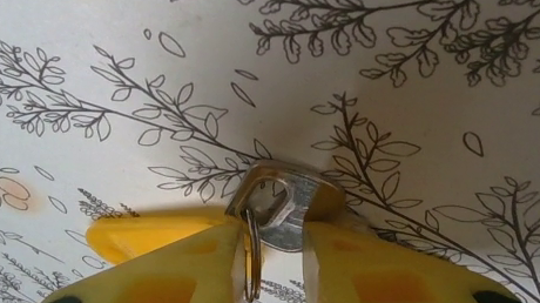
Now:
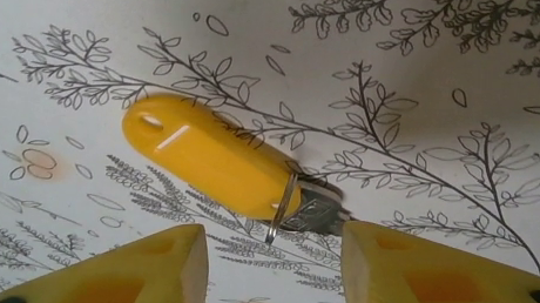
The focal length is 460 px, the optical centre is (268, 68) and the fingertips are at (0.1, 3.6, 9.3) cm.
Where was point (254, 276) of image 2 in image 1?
out of view
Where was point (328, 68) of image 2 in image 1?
[304, 100]
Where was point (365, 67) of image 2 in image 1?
[349, 100]
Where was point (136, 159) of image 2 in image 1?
[108, 195]
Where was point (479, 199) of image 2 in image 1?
[512, 273]
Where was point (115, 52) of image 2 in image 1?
[69, 73]
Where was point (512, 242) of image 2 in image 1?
out of view
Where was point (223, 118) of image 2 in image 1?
[193, 154]
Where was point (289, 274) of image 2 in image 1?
out of view
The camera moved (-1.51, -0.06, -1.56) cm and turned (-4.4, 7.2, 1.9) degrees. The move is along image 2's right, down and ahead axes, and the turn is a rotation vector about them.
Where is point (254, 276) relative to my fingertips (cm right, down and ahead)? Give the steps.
In image 1: out of view, so can't triangulate
Estimated depth ≈ 15.6 cm
Right of the camera = (x − centre x) × depth / focal length = (254 − 268) × 15.6 / 460 = -0.5 cm
Down from the camera = (y − centre y) × depth / focal length = (276 − 68) × 15.6 / 460 = 7.1 cm
From the fingertips = (right, down, depth) − fingertips = (-0.5, 7.1, 15.6) − (0.1, 3.6, 9.3) = (-0.6, 3.5, 6.3) cm
If I closed now, would that point be between the fingertips? no
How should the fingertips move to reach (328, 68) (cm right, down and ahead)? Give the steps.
In image 1: (304, 100)
Lens distortion: small
Corrected for the turn = (304, 100) rotated by (4.4, -7.2, -1.9) degrees = (247, 64)
Shift in x = 247 − 328 = -81 px
Pixels from centre = 247 − 268 = -21 px
Depth = (focal length × move right − pixels from centre × move ahead) / shift = (460 × (-1.51) − (-21) × (-1.56)) / (-81) = (-694.6 − 32.76) / (-81) = -727.36 / (-81) = 9.0 cm
Right of the camera = (x − centre x) × depth / focal length = (328 − 268) × 9.0 / 460 = 1.2 cm
Down from the camera = (y − centre y) × depth / focal length = (68 − 68) × 9.0 / 460 = 0.0 cm
From the fingertips = (right, down, depth) − fingertips = (1.2, 0.0, 9.0) − (0.1, 3.6, 9.3) = (1.1, -3.6, -0.3) cm
If I closed now, would that point be between the fingertips? no
